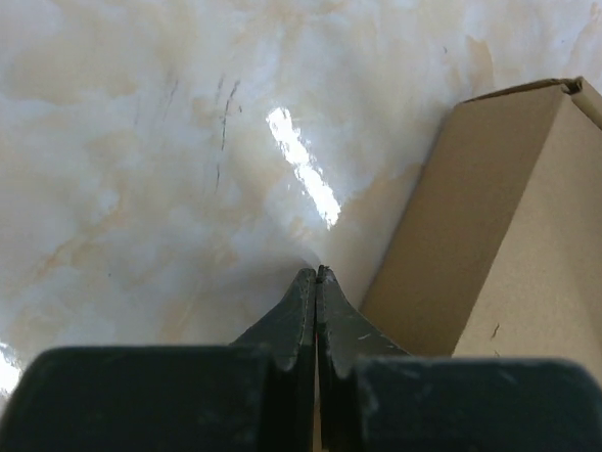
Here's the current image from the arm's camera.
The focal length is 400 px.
1. How far away from the viewer does the spot at (64, 229) sit?
A: 122 mm B: 86 mm
A
2. In three-dimensional space, how far apart are the spot at (64, 229) and the spot at (390, 4)?
A: 783 mm B: 440 mm C: 139 mm D: 248 mm
C
3. What is the distance between the camera and the spot at (41, 47)?
A: 115 mm B: 252 mm
A
